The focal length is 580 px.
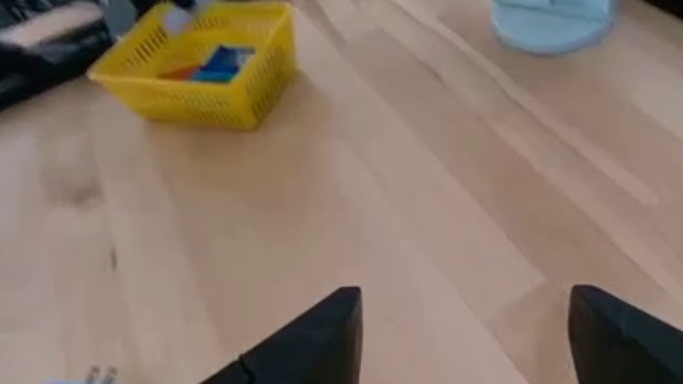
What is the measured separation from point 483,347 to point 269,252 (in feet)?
0.54

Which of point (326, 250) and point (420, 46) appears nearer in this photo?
point (326, 250)

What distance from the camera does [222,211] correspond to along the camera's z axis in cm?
44.6

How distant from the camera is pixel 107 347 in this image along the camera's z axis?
0.39 metres

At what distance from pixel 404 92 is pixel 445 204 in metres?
0.13

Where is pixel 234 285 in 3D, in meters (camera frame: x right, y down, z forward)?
(-0.070, 0.063, 0.392)

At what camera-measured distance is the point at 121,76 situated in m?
0.51

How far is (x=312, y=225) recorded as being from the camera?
1.343 ft

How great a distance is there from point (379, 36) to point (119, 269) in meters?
0.30

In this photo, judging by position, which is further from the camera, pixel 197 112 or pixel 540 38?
pixel 197 112

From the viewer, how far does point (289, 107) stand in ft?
1.68

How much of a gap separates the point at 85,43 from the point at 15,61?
2.66 inches

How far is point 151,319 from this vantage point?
0.40m

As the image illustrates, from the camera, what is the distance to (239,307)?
37.9 cm

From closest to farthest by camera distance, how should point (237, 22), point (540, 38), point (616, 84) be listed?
point (616, 84), point (540, 38), point (237, 22)

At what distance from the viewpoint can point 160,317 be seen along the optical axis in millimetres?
394

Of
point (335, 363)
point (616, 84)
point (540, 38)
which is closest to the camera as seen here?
point (335, 363)

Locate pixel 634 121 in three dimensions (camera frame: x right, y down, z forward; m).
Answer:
(0.209, -0.051, 0.387)

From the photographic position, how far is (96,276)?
1.436 feet

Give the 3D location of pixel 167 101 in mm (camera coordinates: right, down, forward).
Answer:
(-144, -75, 509)

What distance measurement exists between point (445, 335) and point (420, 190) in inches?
4.57

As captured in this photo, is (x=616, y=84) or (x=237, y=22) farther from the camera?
(x=237, y=22)

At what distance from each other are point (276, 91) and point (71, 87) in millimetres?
258
